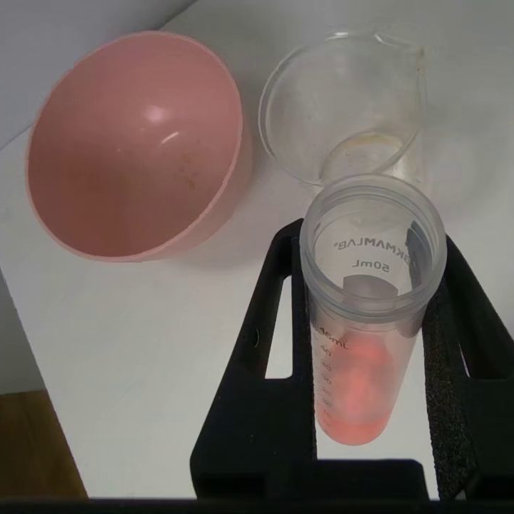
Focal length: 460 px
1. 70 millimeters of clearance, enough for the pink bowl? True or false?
false
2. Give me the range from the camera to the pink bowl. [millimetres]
~350 millimeters
